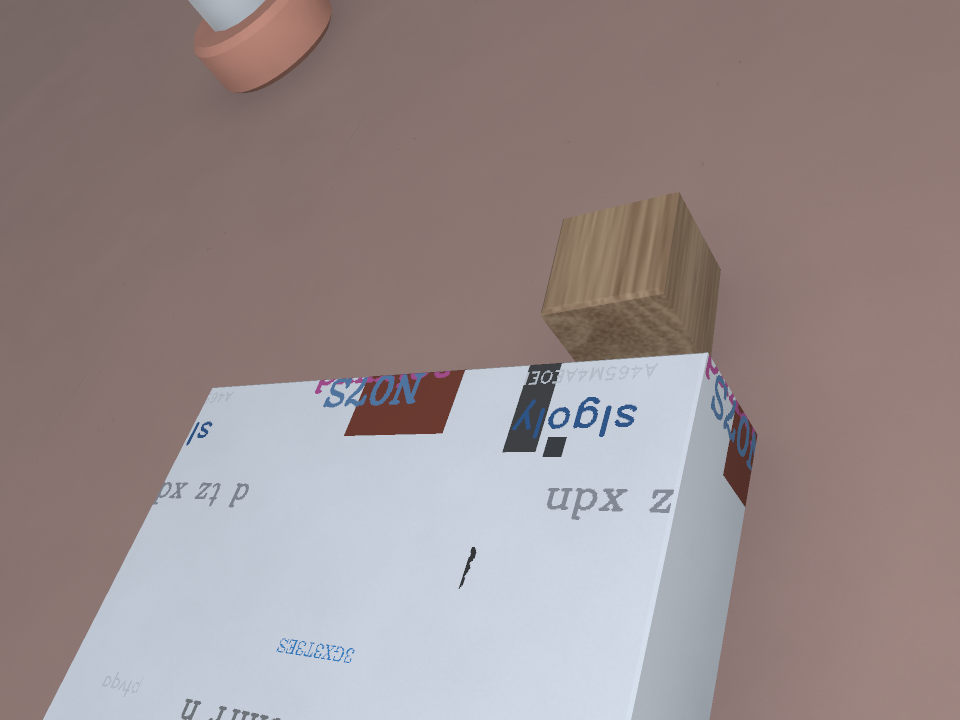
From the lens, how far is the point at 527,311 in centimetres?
33.3

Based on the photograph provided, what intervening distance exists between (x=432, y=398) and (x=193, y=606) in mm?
89

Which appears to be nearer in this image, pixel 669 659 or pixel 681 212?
pixel 669 659

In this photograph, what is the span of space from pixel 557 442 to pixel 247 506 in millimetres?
102

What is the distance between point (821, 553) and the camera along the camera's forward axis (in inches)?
9.01

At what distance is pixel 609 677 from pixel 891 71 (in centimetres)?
22.2

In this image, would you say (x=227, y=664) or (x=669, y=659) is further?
(x=227, y=664)

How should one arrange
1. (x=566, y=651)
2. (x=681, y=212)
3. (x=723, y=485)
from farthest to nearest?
(x=681, y=212) → (x=723, y=485) → (x=566, y=651)

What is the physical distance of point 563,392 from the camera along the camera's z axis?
247 mm

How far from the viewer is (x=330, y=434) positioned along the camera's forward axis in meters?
0.28

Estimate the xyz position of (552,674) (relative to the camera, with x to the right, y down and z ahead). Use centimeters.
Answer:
(1.5, 6.5, 20.1)

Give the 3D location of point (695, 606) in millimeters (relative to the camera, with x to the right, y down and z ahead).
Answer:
(48, 55, 216)

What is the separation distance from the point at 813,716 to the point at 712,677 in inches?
0.91

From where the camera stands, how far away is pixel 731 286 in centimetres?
29.2

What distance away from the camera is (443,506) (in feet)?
0.80

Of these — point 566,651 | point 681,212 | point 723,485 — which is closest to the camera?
point 566,651

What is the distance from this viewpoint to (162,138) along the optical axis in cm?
60.8

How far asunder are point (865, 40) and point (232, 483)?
25.3 centimetres

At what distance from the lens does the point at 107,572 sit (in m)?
0.37

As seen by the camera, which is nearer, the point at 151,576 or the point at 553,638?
the point at 553,638

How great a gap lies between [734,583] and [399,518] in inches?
3.35

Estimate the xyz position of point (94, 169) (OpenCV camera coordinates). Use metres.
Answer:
(-0.254, -0.125, 0.638)

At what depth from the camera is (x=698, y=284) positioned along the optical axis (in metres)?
0.28
